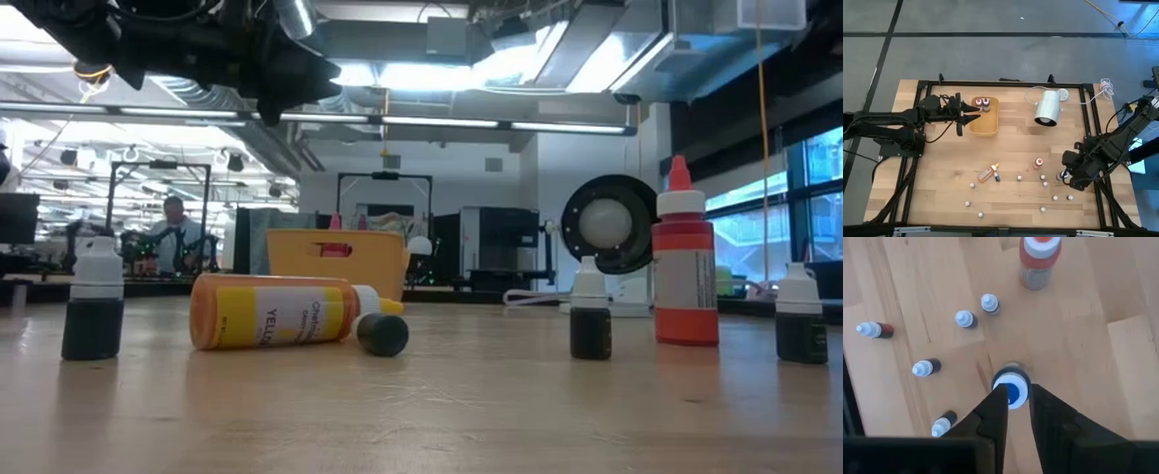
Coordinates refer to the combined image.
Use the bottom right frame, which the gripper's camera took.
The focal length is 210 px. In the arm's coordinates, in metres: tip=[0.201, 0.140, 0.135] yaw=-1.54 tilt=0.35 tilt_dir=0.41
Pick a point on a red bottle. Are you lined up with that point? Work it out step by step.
Red bottle: at (1038, 256)
Going straight down, the gripper lands at: (1021, 381)
Error right in the picture ~ 0.013 m
Error up in the picture ~ 0.094 m
Picture right, in the arm's axes = (cos(yaw), sin(yaw)) = (cos(-1.54), sin(-1.54)) = (0.031, -1.000)
Picture up, in the arm's axes = (-sin(yaw), cos(yaw)) = (1.000, 0.031)
Move = error right * picture right + error up * picture up = 0.013 * (0.031, -1.000) + 0.094 * (1.000, 0.031) = (0.094, -0.010) m
Target = tip + move = (0.201, 0.140) + (0.094, -0.010) = (0.295, 0.130) m
Length of the move = sqrt(0.094**2 + (-0.010)**2) = 0.095 m
Lined up (within 0.02 m)? 0.095 >= 0.02, so no
